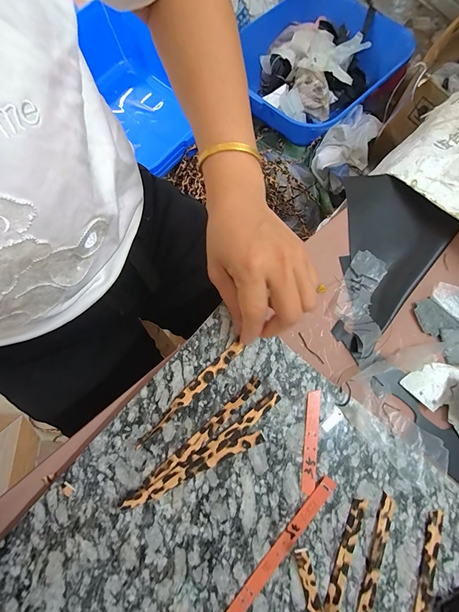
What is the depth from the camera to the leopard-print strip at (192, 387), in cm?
25.9
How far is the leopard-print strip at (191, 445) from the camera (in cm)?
24.9
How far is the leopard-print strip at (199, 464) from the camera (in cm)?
24.4
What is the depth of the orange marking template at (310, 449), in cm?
25.4
